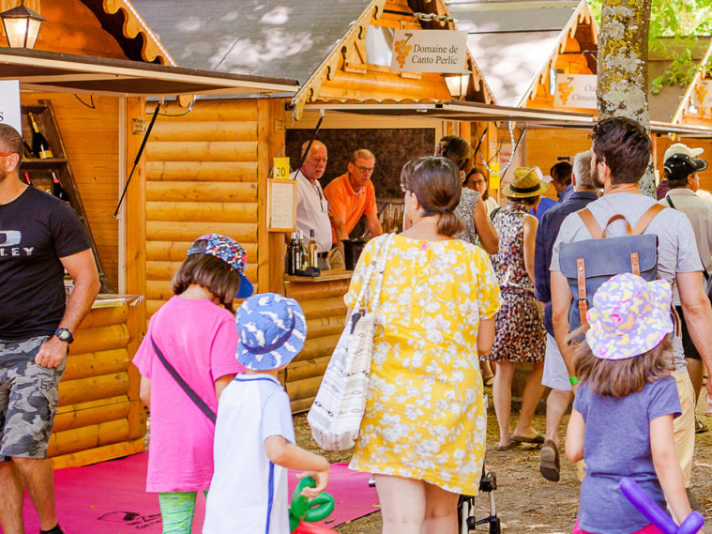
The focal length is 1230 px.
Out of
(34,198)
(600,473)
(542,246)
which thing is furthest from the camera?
(542,246)

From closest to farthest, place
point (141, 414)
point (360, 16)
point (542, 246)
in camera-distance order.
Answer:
point (542, 246)
point (141, 414)
point (360, 16)

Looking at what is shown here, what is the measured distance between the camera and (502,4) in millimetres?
16116

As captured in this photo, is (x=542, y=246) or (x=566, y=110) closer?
(x=542, y=246)

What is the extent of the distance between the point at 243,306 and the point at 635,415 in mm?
1246

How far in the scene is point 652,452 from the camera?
140 inches

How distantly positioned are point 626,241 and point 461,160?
264 cm

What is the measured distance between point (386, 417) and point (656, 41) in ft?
46.6

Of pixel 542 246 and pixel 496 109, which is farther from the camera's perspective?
pixel 496 109

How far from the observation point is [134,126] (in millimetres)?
8784

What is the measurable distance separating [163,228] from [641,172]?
622 cm

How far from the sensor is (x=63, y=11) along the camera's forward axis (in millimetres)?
8872

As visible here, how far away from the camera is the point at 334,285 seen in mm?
10582

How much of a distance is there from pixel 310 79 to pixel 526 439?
3332mm

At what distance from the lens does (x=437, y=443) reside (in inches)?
170

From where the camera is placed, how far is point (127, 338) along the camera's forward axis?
8.43m

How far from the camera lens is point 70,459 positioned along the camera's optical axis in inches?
315

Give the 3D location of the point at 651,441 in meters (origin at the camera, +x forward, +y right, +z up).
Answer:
(3.53, 0.86, -0.51)

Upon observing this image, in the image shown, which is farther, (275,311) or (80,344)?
(80,344)

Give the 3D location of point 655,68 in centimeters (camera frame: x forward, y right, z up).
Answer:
(1816, 451, 300)

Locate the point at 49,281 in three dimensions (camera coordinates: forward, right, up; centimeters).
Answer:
(544, -129, -6)

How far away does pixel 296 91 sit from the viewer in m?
9.13

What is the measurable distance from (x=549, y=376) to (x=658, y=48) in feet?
37.7
